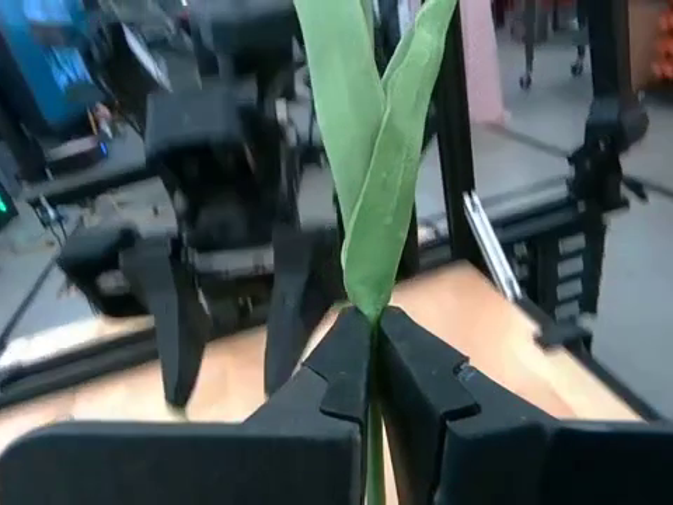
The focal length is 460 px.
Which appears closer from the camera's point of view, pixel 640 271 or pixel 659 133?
pixel 640 271

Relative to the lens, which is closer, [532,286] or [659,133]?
[532,286]

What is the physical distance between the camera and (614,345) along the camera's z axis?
172.5 cm

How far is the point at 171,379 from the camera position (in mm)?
193

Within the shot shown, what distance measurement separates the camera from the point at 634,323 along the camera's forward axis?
180.3cm

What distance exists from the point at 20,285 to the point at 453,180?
3.480 meters

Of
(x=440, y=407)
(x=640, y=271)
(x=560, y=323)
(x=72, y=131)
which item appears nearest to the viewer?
(x=440, y=407)

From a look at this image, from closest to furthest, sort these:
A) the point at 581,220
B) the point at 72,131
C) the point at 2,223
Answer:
the point at 581,220 < the point at 72,131 < the point at 2,223

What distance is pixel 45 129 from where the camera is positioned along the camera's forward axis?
1.035m

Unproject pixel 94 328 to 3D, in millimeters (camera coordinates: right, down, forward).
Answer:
(-409, 129, 755)

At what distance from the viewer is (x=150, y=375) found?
0.626 m

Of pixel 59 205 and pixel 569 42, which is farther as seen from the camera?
pixel 569 42

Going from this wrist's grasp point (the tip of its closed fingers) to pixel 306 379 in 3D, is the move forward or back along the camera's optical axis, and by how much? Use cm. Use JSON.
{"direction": "back", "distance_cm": 4.0}

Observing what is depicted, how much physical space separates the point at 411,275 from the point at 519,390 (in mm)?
265

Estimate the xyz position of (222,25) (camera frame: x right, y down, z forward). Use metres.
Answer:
(-0.059, -0.117, 0.234)

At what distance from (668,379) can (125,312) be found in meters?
1.836

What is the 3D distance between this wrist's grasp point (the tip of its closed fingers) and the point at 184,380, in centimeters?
12.1

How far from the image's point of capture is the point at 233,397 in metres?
0.551

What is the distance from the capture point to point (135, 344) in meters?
0.685

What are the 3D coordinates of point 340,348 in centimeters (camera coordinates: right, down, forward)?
(0.1, 1.7, 8.1)

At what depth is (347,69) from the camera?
11.3 centimetres

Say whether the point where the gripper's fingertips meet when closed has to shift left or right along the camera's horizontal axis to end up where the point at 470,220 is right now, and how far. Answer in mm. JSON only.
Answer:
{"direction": "right", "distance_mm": 184}

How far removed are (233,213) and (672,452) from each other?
22.1cm

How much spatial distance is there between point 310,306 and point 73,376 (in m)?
0.581

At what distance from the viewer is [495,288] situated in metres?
0.635

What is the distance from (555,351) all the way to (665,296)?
1.780 m

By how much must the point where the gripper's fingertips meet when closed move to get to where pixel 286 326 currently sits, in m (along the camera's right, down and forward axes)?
(-0.030, 0.012, 0.090)
